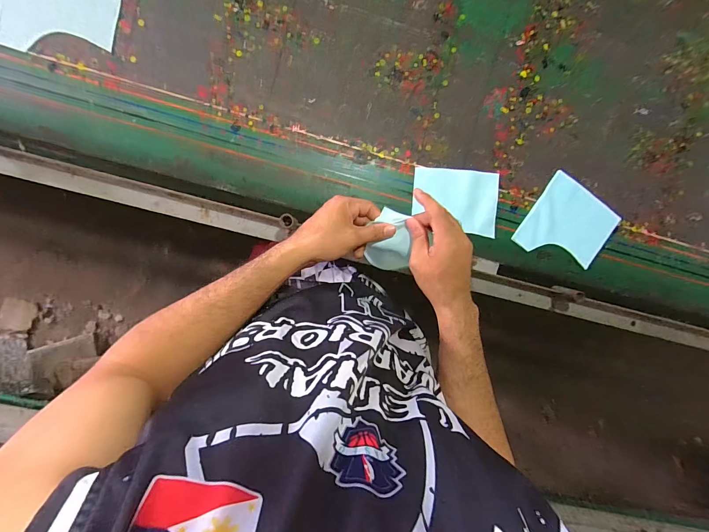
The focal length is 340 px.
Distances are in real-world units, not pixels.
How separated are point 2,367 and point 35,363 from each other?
0.096 meters

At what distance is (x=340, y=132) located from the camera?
0.567 meters

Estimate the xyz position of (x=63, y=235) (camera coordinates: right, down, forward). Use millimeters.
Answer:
(-1120, -118, 1296)

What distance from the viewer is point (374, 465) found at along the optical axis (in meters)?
0.226

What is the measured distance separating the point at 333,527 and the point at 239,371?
141 millimetres

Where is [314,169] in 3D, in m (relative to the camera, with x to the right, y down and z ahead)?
(-0.068, -0.165, 0.573)

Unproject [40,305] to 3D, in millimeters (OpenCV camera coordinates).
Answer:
(-1227, 156, 1316)

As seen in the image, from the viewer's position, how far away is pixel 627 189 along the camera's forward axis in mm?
626

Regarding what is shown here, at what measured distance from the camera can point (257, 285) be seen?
410mm

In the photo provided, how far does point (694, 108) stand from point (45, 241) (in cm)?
193.5

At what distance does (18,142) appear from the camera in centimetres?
53.8

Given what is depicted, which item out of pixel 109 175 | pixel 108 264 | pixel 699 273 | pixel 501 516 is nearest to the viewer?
pixel 501 516

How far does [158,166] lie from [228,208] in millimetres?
131

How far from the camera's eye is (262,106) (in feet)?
1.810

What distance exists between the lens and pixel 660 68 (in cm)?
59.8

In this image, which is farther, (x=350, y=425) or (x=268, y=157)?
(x=268, y=157)

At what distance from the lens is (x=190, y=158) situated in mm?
548

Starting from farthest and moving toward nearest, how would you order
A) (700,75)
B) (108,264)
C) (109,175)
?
(108,264), (700,75), (109,175)

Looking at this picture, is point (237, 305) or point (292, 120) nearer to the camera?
point (237, 305)

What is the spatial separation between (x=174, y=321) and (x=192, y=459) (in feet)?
0.683

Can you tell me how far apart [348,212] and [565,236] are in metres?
0.439

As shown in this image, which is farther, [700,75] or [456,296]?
[700,75]

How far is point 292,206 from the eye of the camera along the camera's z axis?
584 millimetres
